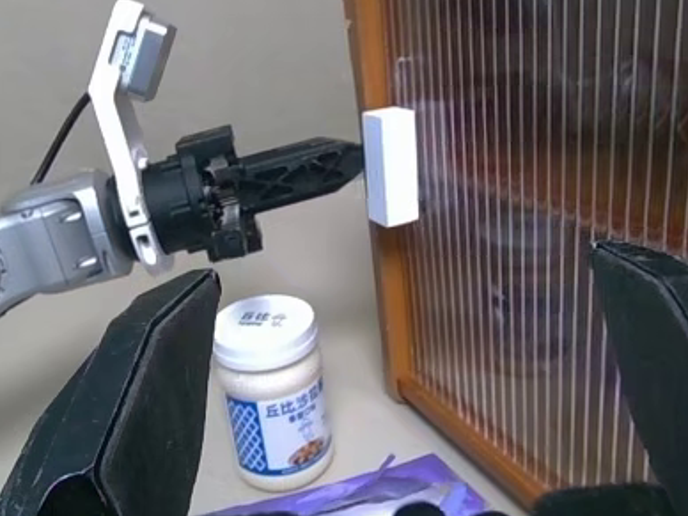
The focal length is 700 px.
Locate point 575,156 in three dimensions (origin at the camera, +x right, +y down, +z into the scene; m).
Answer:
(0.082, -0.036, 0.248)

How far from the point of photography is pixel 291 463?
1.167 ft

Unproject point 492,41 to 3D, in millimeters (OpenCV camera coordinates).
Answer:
(58, -85, 270)

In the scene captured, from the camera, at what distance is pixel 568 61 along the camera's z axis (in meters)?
0.24

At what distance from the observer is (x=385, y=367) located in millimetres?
423

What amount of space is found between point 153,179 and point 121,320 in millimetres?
243

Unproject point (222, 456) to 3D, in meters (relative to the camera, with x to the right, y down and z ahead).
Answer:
(-0.066, 0.108, 0.379)

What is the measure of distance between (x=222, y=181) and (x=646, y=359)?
0.854 feet

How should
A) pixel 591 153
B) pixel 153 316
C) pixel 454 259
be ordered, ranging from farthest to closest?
pixel 454 259 → pixel 591 153 → pixel 153 316

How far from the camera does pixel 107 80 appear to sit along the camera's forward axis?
305 mm

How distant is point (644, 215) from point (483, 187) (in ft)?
0.27

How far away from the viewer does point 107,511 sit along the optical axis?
0.224 feet

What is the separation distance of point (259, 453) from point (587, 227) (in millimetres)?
196

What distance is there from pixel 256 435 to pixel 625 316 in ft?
0.90

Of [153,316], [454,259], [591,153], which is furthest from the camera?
[454,259]

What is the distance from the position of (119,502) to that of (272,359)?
264 mm

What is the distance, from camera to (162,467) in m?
0.08

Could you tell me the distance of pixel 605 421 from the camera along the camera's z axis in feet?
0.90

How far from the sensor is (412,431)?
0.40m

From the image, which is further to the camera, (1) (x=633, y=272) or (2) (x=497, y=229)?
(2) (x=497, y=229)

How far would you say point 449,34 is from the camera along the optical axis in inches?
11.46

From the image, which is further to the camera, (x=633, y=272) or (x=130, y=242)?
(x=130, y=242)

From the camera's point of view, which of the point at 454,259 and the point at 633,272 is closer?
the point at 633,272
